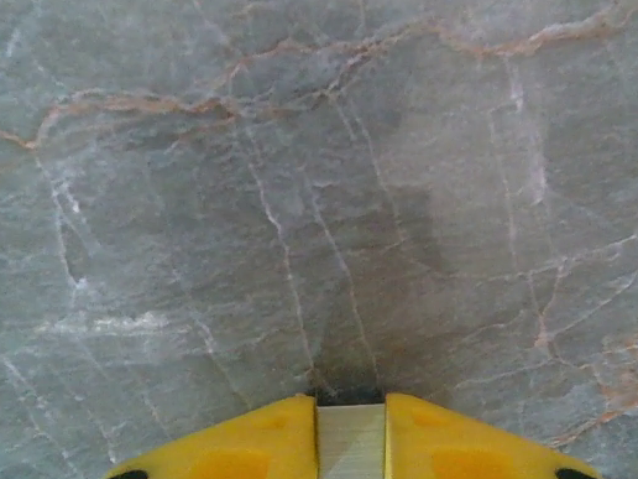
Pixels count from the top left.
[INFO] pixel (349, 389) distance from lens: 91 mm
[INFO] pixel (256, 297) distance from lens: 84 mm
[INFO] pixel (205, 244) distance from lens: 81 mm
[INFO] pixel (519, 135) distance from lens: 76 mm
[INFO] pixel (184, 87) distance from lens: 73 mm
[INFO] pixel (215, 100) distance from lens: 74 mm
